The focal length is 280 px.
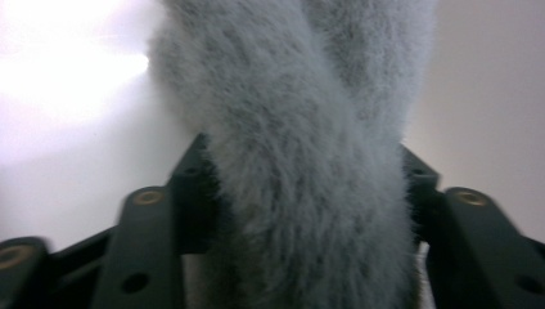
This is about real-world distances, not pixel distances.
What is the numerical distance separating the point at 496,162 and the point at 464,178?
40mm

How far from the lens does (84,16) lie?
115 mm

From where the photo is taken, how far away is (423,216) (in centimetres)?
7.9

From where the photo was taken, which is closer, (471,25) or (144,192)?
(144,192)

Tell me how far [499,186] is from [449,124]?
6.8cm

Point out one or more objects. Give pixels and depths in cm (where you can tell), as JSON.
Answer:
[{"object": "fleece", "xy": [302, 168]}, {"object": "bin", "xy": [487, 110], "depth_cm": 21.2}]

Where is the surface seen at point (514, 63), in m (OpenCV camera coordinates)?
(0.201, -0.076, 0.230)

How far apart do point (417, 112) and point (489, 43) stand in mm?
104

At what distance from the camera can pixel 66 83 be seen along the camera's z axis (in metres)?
0.111

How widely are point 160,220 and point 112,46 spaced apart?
91 mm

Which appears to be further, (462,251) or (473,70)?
(473,70)

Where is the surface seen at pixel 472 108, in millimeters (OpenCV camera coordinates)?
(148, -34, 205)

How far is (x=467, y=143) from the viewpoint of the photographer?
0.199m

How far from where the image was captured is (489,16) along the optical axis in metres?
0.222

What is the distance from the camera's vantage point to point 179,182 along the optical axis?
7.7 centimetres

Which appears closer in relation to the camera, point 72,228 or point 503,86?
point 72,228

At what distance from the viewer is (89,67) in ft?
0.375

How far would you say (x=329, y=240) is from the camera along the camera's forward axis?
0.065 m
